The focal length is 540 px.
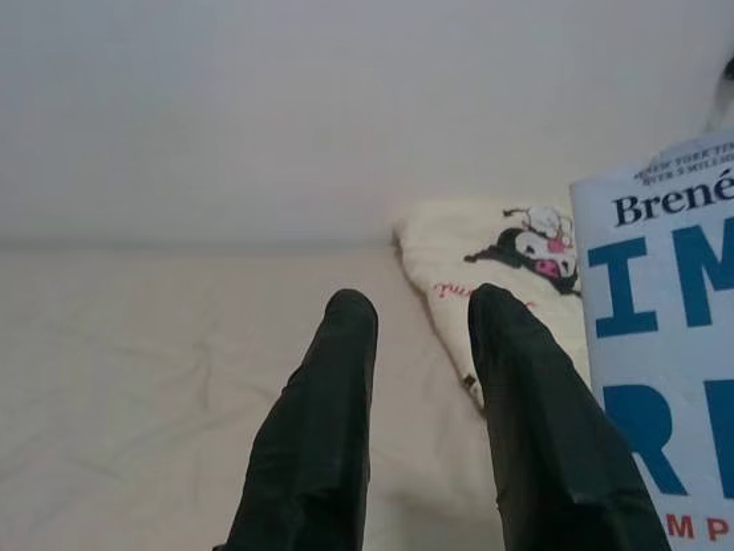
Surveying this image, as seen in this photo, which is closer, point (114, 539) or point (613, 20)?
point (114, 539)

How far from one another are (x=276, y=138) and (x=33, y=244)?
431 millimetres

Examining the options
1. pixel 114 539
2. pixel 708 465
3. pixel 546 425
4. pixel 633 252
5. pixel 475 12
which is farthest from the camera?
pixel 475 12

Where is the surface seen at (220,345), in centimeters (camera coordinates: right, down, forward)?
(-19.3, 9.3, 71.6)

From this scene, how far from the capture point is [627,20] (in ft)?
2.78

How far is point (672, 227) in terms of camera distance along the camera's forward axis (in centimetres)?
22.1

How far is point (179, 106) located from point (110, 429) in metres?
0.47

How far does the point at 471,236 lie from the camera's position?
89.9 cm

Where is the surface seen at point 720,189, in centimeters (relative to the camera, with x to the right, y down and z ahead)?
(14.0, -3.4, 21.3)

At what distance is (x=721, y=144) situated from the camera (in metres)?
0.22

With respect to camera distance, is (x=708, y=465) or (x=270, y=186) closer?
(x=708, y=465)

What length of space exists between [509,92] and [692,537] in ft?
2.59

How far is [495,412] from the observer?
82 mm

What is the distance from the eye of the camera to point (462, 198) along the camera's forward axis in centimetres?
95.0

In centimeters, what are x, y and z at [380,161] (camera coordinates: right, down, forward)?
(2.1, -18.9, 89.1)

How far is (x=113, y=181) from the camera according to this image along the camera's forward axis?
836 mm

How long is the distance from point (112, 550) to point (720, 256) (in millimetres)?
519

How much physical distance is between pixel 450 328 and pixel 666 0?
63.6 cm

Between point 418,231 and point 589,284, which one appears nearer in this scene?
point 589,284

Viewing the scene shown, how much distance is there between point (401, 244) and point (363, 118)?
0.712ft

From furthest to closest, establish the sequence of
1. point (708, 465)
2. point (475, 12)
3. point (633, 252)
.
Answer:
point (475, 12), point (633, 252), point (708, 465)

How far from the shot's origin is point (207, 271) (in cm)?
85.5

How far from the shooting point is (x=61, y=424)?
0.59 metres
